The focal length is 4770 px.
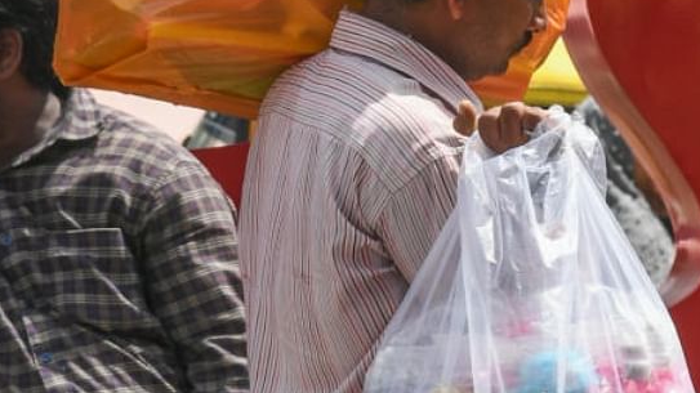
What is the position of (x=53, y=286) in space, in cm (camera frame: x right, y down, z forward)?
(-49, 15, 788)

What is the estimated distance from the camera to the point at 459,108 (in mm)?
5565

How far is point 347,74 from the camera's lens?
231 inches

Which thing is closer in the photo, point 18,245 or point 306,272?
point 306,272

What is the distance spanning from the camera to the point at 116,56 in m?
6.59

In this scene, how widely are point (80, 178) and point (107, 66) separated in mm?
1403

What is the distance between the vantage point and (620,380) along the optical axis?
519 centimetres

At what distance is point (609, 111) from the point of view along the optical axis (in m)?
9.10

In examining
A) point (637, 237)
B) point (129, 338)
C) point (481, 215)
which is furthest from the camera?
point (637, 237)

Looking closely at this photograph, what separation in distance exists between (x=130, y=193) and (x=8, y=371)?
0.39 metres

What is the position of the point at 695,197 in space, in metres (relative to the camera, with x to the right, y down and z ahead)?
(0.65, 0.00, 8.95)

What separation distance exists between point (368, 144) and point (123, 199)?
7.70 feet

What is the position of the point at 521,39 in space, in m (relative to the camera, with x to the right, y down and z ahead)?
(0.21, -0.20, 5.93)

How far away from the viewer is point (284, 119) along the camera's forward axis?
5.99 m

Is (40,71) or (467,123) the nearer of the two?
(467,123)

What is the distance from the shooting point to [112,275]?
7902 millimetres

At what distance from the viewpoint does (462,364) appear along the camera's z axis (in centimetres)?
520

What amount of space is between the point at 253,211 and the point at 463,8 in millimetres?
374

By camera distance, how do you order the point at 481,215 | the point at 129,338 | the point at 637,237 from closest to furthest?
1. the point at 481,215
2. the point at 129,338
3. the point at 637,237

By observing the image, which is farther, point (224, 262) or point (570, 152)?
point (224, 262)

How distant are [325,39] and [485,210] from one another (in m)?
1.18

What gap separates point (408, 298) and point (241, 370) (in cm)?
252

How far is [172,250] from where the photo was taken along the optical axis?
312 inches
